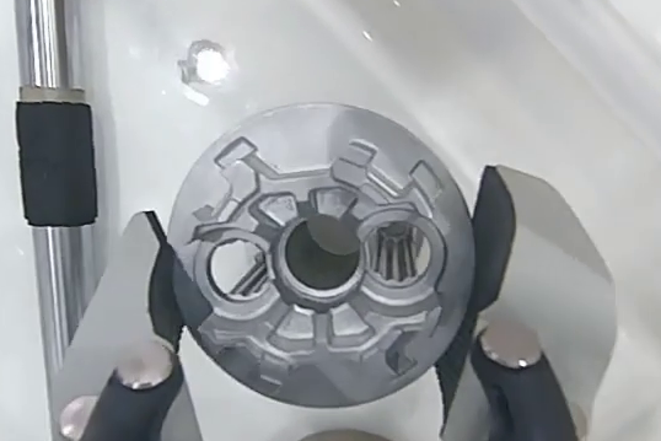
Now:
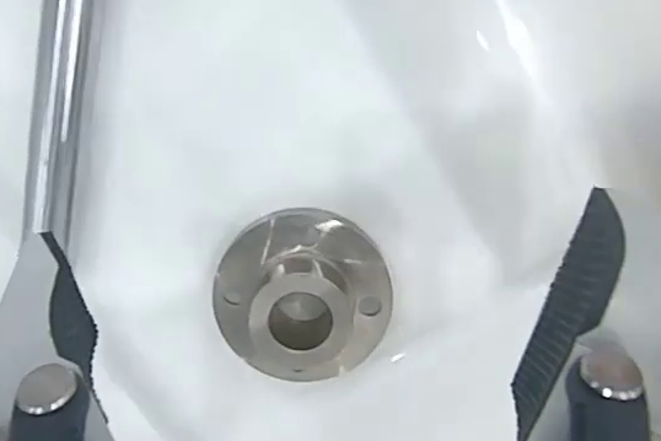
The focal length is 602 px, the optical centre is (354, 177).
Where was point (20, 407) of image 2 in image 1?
on the gripper
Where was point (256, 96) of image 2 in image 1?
hidden
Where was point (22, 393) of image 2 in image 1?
on the gripper
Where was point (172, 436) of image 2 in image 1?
out of view
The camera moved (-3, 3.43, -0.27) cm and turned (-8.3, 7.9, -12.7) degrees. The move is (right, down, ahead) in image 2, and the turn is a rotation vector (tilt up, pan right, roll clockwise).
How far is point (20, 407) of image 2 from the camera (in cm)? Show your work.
Same point in image 1: it moves with the camera, so can't triangulate
Depth by eye ≈ 8.0 cm
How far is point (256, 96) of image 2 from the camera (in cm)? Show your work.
Same point in image 1: hidden, so can't triangulate
Depth by eye ≈ 18.0 cm
